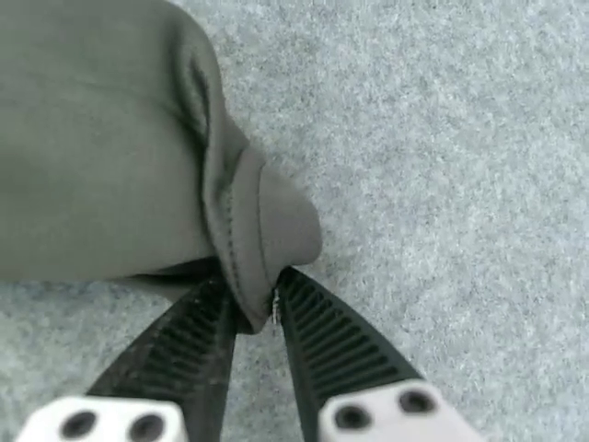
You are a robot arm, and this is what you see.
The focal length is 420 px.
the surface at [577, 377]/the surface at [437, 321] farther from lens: The surface at [577, 377].
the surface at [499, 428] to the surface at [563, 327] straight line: 3 inches.
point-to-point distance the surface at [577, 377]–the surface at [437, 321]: 4 inches.
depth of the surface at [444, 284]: 8 inches.
